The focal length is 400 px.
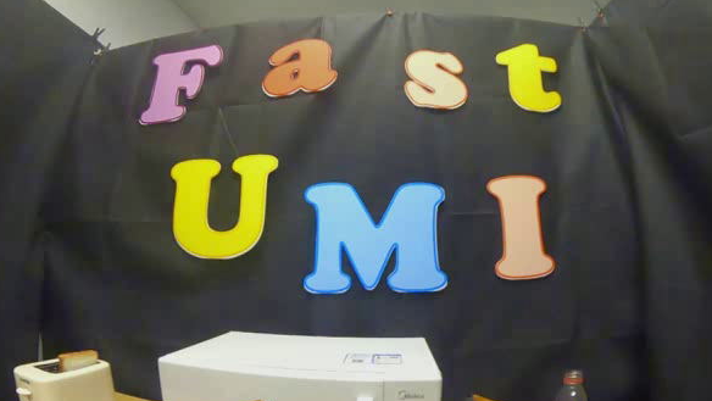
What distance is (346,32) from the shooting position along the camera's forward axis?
3.861 feet

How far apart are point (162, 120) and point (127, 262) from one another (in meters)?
0.491

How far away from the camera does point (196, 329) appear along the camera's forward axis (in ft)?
2.847

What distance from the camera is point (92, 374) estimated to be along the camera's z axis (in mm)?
557

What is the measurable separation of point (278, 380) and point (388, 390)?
134 millimetres

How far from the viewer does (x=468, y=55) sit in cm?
111.2

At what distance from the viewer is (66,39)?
3.486ft

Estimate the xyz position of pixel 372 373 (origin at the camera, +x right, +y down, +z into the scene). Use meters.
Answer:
(0.019, 0.237, 0.437)

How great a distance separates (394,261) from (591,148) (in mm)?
634

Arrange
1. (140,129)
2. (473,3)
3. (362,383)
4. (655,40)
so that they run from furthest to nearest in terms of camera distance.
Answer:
(473,3), (140,129), (655,40), (362,383)

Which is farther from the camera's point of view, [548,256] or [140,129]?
[140,129]

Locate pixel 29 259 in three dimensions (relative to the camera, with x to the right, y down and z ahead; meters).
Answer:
(-0.948, 0.153, 0.862)

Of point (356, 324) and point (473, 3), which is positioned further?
point (473, 3)

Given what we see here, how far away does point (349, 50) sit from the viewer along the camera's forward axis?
1.140 metres

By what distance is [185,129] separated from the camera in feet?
3.508

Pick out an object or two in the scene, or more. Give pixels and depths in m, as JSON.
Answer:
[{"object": "white toaster", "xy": [65, 399], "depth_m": 0.468}]

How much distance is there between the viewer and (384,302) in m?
0.865

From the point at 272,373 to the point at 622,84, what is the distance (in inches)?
46.35
